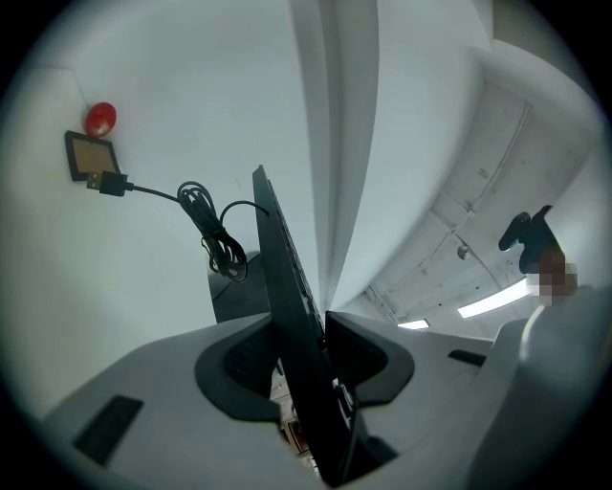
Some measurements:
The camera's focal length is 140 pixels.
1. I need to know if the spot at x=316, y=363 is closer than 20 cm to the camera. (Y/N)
Y
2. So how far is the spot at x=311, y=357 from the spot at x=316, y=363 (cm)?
0.5
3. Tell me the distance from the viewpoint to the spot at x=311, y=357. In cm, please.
7.4
